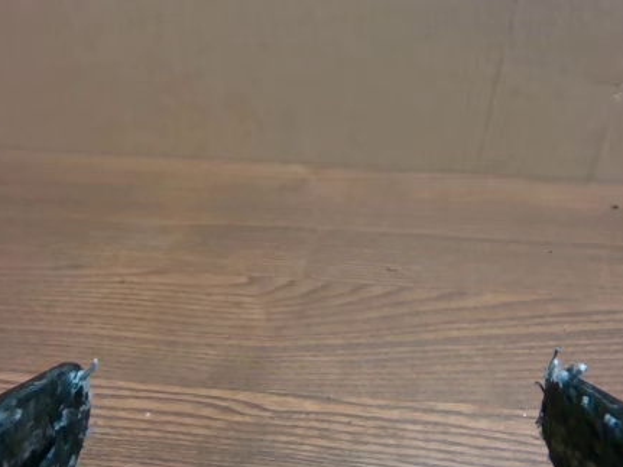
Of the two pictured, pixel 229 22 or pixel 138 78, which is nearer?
pixel 229 22

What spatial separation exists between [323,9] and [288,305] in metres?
0.351

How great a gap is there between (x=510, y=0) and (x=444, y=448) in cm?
47.5

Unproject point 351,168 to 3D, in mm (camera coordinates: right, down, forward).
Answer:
(53, -85, 616)

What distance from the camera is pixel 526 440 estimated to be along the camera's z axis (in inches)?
10.82

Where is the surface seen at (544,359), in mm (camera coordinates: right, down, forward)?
(166, 90, 330)

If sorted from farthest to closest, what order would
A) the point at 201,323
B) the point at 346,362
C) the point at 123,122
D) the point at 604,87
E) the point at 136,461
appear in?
the point at 123,122
the point at 604,87
the point at 201,323
the point at 346,362
the point at 136,461

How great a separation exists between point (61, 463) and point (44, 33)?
63.1cm

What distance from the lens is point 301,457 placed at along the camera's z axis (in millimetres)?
265

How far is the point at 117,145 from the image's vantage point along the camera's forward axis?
636mm

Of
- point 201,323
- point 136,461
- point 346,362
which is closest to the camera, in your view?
point 136,461

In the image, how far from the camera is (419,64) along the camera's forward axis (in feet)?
1.810

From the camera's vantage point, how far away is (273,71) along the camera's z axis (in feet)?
1.871

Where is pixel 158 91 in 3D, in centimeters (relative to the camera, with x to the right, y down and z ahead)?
(-19.4, -18.0, 59.6)

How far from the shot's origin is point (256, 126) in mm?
606

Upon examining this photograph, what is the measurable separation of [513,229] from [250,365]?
1.040ft

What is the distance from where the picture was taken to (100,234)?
462 mm

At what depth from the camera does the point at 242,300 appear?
15.06 inches

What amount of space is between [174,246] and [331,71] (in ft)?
0.932

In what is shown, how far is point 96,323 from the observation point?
35.5cm

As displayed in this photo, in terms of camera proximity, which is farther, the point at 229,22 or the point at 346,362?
the point at 229,22

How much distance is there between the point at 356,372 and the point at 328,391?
0.025 meters
